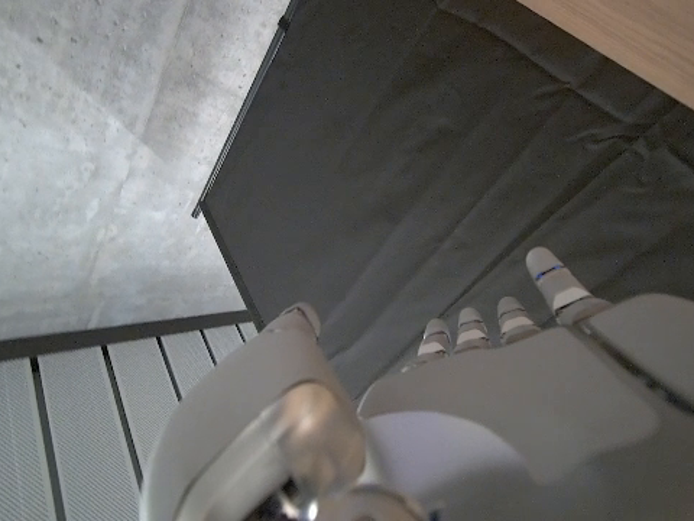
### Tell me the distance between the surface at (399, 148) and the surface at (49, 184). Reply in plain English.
A straight line from the surface at (399, 148) to the surface at (49, 184) would be 90.4 cm long.

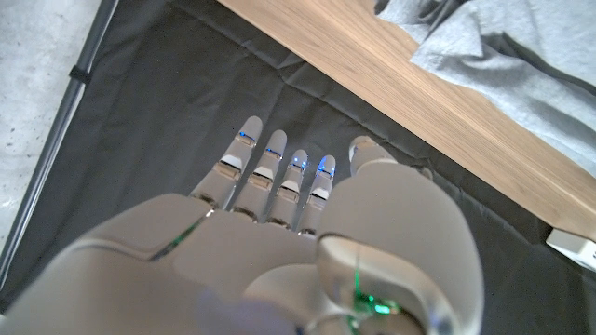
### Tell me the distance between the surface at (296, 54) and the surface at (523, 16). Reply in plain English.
A straight line from the surface at (296, 54) to the surface at (523, 16) would be 37.1 cm long.

